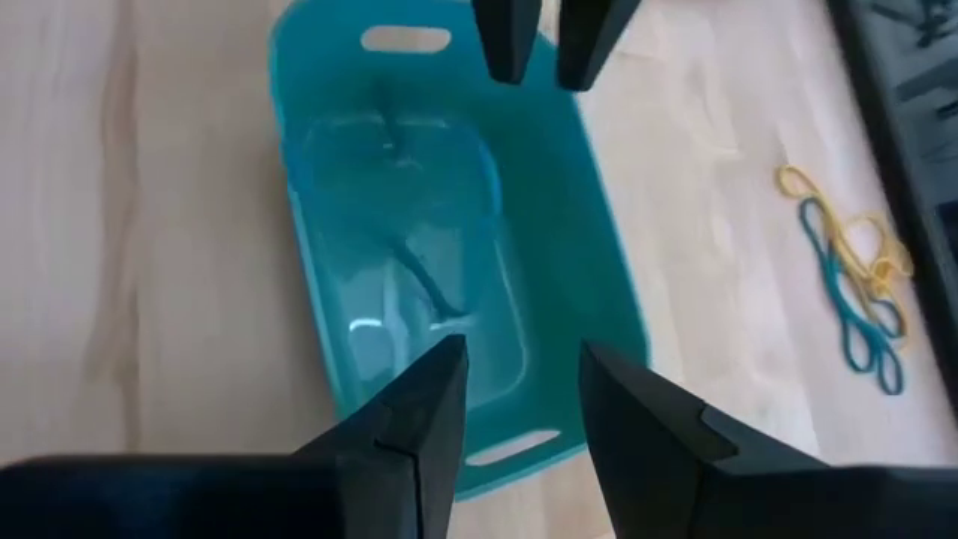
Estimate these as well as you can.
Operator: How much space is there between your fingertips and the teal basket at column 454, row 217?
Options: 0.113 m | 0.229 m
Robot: 0.113 m
